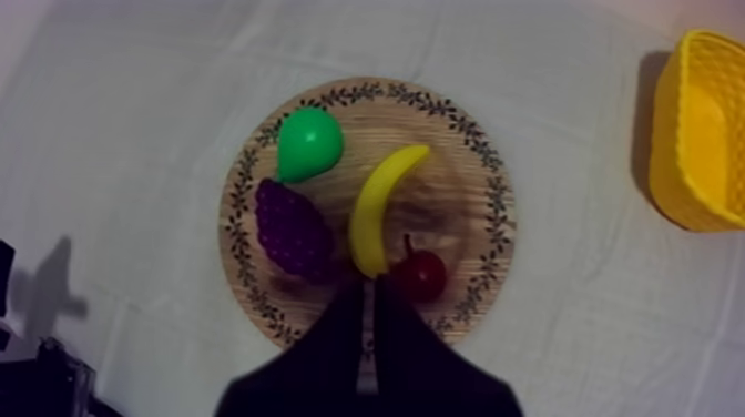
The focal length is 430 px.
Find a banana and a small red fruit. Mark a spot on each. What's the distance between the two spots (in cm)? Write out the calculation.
Banana: pixel (378, 205), depth ≈ 40.6 cm
Small red fruit: pixel (424, 276), depth ≈ 38.7 cm
Gap across the image ≈ 7.6 cm
Depth gap = 40.6 - 38.7 = 1.9 cm
Total distance = √(gap across the image² + depth gap²) = √(7.6² + 1.9²) = 7.8 cm
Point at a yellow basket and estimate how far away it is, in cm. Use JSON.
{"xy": [697, 133], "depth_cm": 43.6}
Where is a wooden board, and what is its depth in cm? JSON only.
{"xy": [485, 189], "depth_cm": 42.8}
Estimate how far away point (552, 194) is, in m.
0.43
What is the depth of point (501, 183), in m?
0.43
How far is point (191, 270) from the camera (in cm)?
43.7
